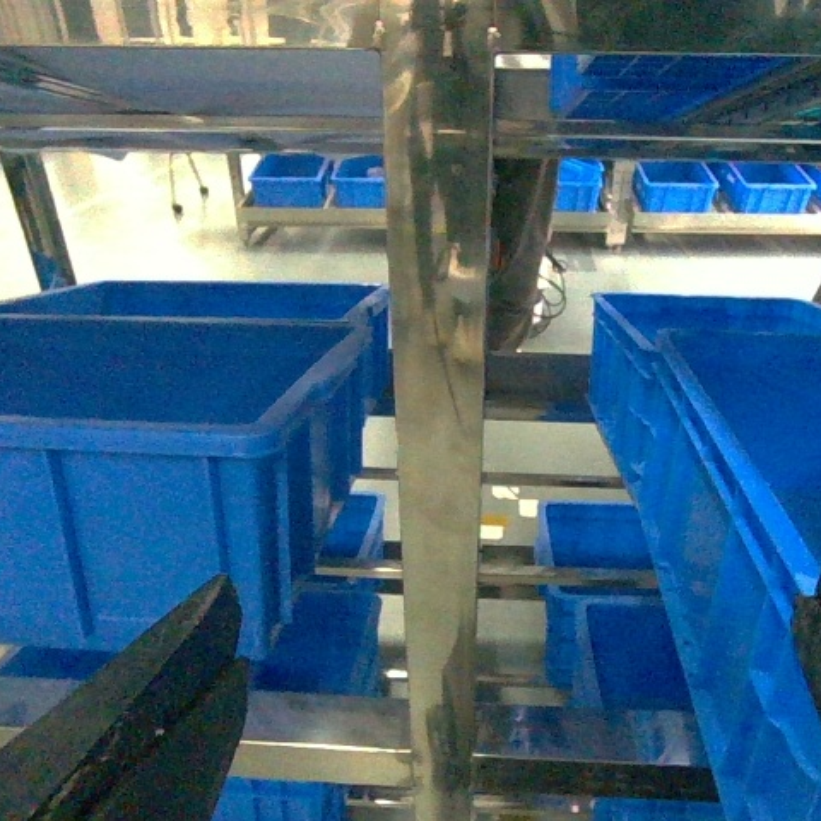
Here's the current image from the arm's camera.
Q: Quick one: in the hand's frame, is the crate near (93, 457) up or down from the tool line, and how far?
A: The gripper should go 157 mm down.
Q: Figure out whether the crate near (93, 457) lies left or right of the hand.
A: My answer: left.
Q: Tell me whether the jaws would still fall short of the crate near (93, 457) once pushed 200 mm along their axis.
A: yes
